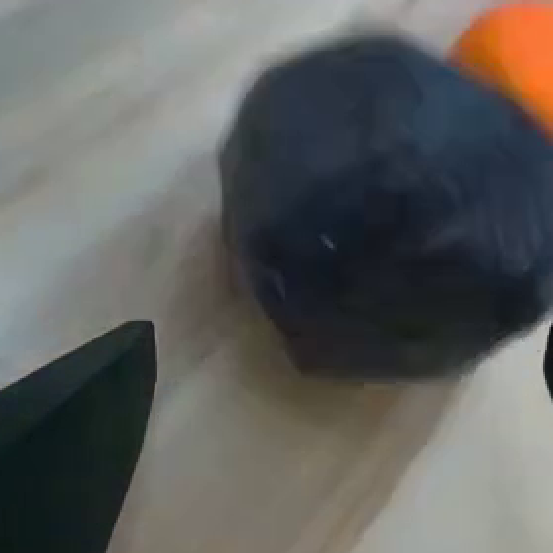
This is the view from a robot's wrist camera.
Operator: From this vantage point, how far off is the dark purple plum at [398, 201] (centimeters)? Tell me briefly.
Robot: The camera sees the dark purple plum at [398, 201] at a depth of 9.0 centimeters.
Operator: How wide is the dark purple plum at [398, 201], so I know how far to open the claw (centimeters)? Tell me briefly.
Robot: The real-world width of the dark purple plum at [398, 201] is close to 5.2 centimeters.
